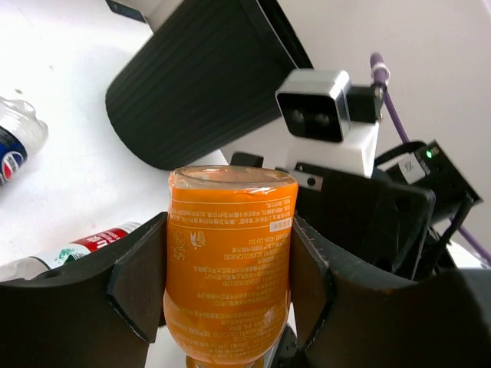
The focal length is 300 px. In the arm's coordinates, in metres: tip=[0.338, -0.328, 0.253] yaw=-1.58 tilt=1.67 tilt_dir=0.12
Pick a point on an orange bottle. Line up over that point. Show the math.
Orange bottle: at (227, 295)
Spot straight below the gripper: (3, 335)
Gap right in the image ≈ -0.005 m, after correcting for the viewing angle (in raw pixels, the point is right of the landing spot)
Gap up in the image ≈ -0.043 m, after correcting for the viewing angle (in raw pixels, the point is above the landing spot)
Image right, in the arm's axes = (cos(yaw), sin(yaw)) = (cos(-1.58), sin(-1.58)) = (-0.009, -1.000)
Image up, in the arm's axes = (-sin(yaw), cos(yaw)) = (1.000, -0.009)
Move = gap right × image right + gap up × image up = -0.005 × (-0.009, -1.000) + (-0.043) × (1.000, -0.009) = (-0.043, 0.005) m
New position = tip + move = (0.338, -0.328) + (-0.043, 0.005) = (0.295, -0.323) m
Distance to move = √((-0.043)² + 0.005²) = 0.043 m
Lined up before the move (within 0.02 m)? 0.043 ≥ 0.02, so no
